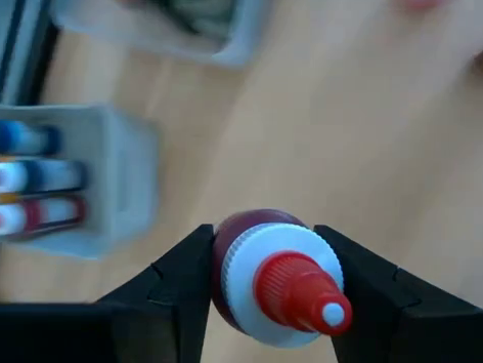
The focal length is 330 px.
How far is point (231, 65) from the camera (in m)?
0.297
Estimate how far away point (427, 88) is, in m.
0.266
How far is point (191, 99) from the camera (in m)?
0.337
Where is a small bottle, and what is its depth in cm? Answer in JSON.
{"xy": [34, 215], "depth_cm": 31.8}
